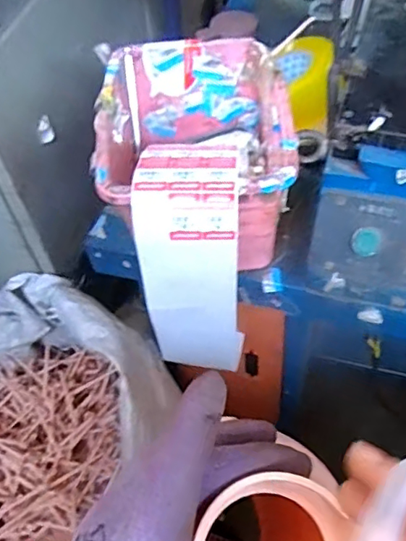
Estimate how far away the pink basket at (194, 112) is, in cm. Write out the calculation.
Edge pixels: (241, 38), (241, 271)
Physical size ≈ 23.5 cm
Size in the image = 271 - 38 = 233 px
Focal length ≈ 550 px
Distance from the camera = focal length · physical size / size in the image = 550 · 23.5 / 233 = 55.5 cm
